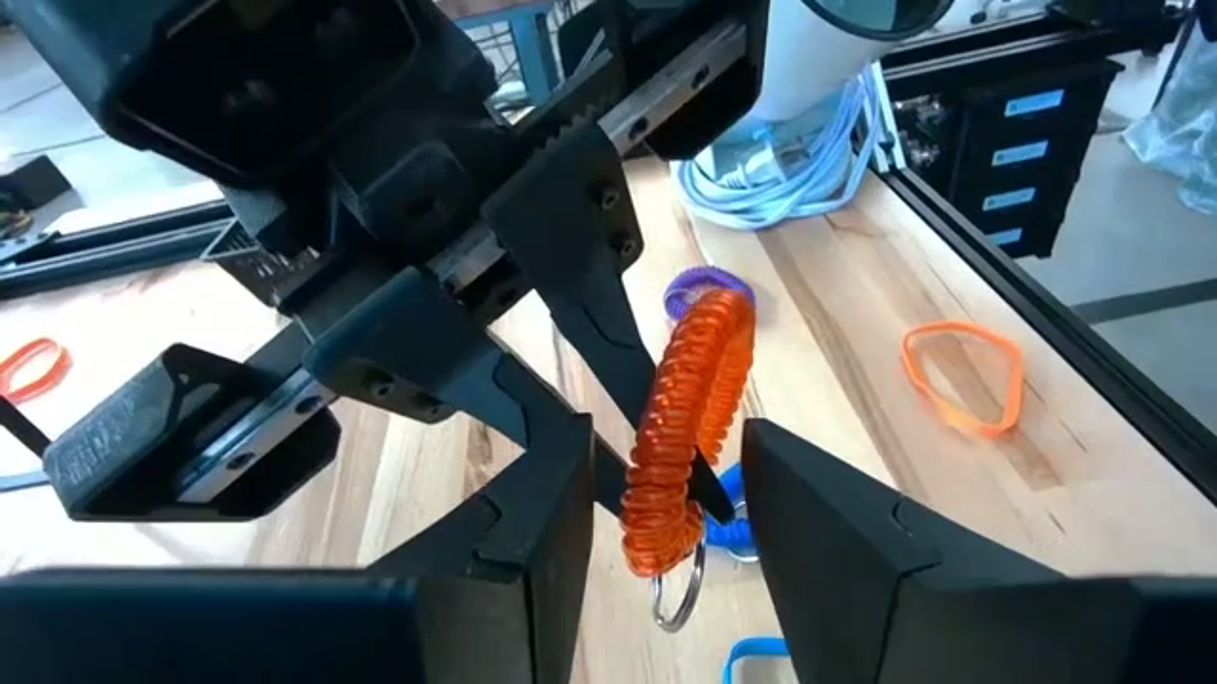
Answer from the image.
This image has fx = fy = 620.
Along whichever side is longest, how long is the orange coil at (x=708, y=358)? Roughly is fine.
About 5 centimetres, I think.
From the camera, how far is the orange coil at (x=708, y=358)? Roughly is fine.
11 centimetres.
